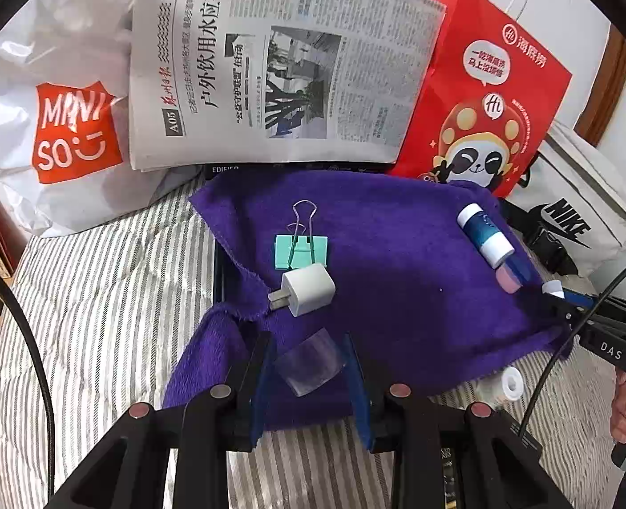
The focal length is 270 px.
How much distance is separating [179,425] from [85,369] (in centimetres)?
15.1

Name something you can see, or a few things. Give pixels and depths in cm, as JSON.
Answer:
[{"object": "blue-and-white cylinder", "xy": [486, 237], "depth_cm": 26.2}, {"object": "small white roll", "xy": [511, 383], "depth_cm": 15.4}, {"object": "purple towel", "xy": [402, 316], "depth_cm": 20.7}, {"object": "newspaper", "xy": [278, 63], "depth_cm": 18.6}, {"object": "white charger plug", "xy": [307, 292], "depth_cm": 17.7}, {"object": "green binder clip", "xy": [300, 250], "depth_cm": 21.5}]

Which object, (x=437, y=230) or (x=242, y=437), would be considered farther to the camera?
(x=437, y=230)

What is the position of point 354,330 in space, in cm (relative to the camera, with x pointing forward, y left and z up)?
(19.2, -3.1, -5.5)

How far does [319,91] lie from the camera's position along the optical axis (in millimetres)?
213

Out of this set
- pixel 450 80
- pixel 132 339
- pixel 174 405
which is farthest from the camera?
pixel 450 80

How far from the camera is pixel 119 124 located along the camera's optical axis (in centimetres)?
13.7

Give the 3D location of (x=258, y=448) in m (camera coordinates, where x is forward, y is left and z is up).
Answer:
(0.132, 0.033, -0.117)

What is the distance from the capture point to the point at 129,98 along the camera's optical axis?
11.4cm

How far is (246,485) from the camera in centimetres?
11.5

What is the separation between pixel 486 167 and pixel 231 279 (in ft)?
1.118

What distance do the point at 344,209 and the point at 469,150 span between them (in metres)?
0.180

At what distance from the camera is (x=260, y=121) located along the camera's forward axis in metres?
0.202

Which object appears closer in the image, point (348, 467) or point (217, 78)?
point (348, 467)

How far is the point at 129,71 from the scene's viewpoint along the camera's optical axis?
0.111 meters

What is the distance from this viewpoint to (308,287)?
0.179 meters

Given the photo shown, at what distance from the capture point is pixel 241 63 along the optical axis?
0.173 metres

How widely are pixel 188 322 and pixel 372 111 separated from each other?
0.815 feet
